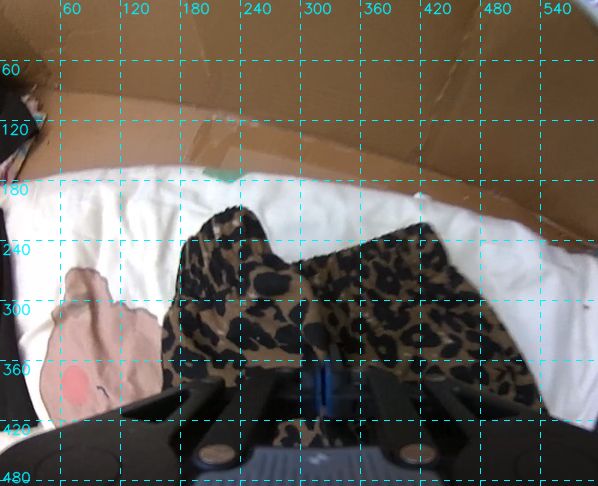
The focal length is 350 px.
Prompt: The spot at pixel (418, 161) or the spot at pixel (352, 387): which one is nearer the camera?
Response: spot at pixel (352, 387)

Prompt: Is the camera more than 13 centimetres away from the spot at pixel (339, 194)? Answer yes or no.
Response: yes

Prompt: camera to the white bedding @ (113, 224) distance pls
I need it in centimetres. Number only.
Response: 29.8

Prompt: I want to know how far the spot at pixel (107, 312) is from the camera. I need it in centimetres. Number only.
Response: 26.8

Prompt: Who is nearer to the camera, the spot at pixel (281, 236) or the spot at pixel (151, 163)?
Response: spot at pixel (281, 236)

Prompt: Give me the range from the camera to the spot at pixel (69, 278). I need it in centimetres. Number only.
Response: 27.8

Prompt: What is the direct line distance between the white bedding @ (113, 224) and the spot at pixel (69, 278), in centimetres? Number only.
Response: 7.2

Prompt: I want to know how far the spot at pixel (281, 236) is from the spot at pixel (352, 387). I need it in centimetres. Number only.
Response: 19.5

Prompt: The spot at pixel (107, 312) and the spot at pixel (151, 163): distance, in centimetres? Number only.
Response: 17.8

